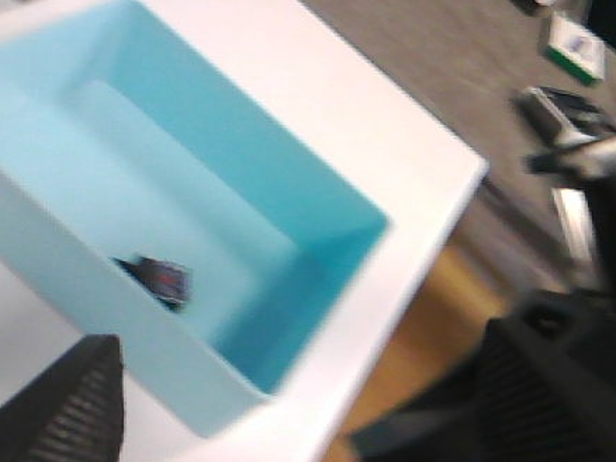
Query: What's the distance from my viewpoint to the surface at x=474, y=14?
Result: 49.8 inches.
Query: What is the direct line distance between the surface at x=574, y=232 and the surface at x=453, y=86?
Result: 36.1 inches.
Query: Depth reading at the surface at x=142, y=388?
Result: 20.6 inches.
